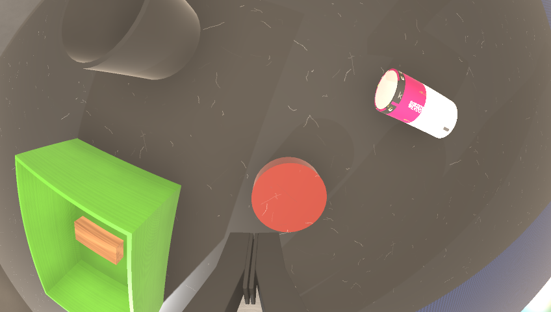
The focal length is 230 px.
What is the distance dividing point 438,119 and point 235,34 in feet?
0.52

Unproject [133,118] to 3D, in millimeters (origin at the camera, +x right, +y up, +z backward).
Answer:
(-116, 31, -159)

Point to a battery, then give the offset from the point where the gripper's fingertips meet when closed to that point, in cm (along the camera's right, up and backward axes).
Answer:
(415, 104), offset (10.4, 7.7, -2.2)

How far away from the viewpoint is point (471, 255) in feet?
0.66

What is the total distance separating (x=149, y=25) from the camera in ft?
0.27

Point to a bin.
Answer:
(109, 201)

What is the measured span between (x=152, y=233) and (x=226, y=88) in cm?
11.4

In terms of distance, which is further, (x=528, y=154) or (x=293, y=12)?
(x=528, y=154)

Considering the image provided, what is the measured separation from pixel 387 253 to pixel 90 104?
0.32m

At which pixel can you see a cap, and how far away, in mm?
(288, 195), 155 mm

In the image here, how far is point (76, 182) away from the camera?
10.7 centimetres

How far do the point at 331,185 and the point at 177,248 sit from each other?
15.0 centimetres

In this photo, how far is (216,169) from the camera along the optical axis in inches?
6.66

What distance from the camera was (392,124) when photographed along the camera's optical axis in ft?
0.54

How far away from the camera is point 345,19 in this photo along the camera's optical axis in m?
0.15

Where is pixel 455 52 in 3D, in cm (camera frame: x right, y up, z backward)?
(16.9, 9.7, -14.9)

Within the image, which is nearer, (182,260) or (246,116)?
(246,116)

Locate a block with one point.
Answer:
(99, 240)

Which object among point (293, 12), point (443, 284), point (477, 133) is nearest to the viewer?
point (293, 12)

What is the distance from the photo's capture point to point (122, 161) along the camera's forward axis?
16.4 centimetres

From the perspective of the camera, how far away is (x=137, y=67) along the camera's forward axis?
10.6 cm
